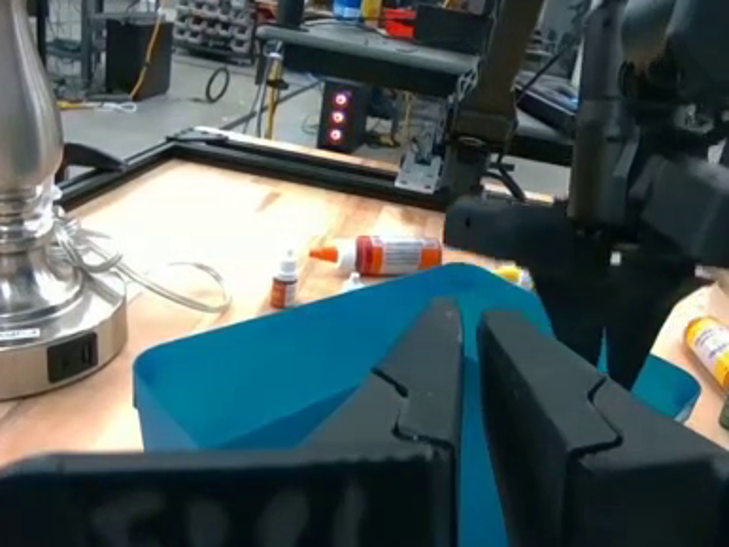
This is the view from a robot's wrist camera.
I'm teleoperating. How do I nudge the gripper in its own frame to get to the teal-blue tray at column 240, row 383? 10.9cm left, then 14.3cm down, then 18.6cm forward.
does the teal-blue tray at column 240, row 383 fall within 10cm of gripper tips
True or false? False.
